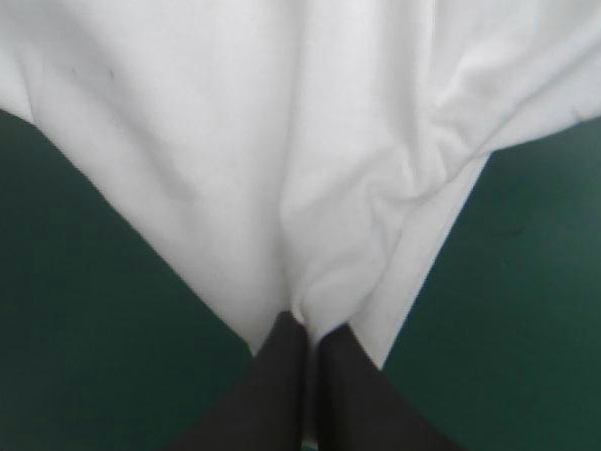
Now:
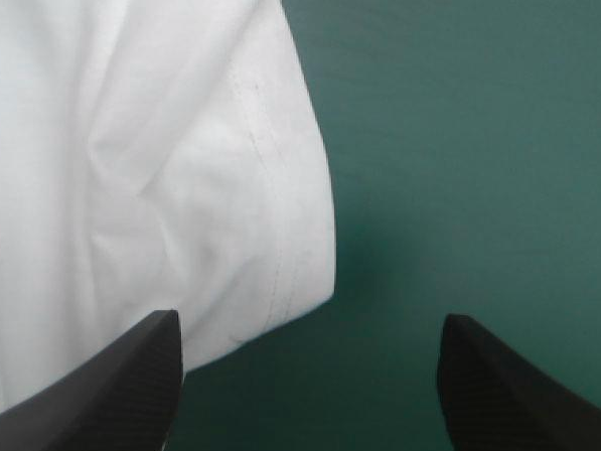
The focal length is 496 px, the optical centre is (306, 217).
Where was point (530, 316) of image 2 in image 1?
out of view
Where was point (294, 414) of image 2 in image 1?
[566, 300]
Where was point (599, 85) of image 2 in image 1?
out of view
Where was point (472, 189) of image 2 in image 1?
out of view
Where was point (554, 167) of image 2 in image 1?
out of view
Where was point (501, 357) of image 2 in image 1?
on the gripper
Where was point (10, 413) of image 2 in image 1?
on the gripper
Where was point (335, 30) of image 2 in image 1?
out of view
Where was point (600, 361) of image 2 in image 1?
out of view
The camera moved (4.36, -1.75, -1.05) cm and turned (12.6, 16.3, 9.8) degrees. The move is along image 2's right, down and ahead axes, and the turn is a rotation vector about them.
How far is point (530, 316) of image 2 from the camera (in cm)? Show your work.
Same point in image 1: out of view, so can't triangulate
Estimated depth: about 17.0 cm
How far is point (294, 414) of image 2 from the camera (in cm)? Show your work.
Same point in image 1: (566, 300)
Lens distortion: small
Corrected for the turn = (566, 300) rotated by (-12.6, -16.3, -9.8) degrees = (433, 371)
Disparity in x = 433 - 294 = 139 px
Pixels from centre = 433 - 306 = 127 px
Depth = (focal length * move right - pixels from centre * move ahead) / disparity = (496 * 4.36 - 127 * (-1.05)) / 139 = (2162.56 - (-133.35)) / 139 = 2295.91 / 139 = 16.5 cm
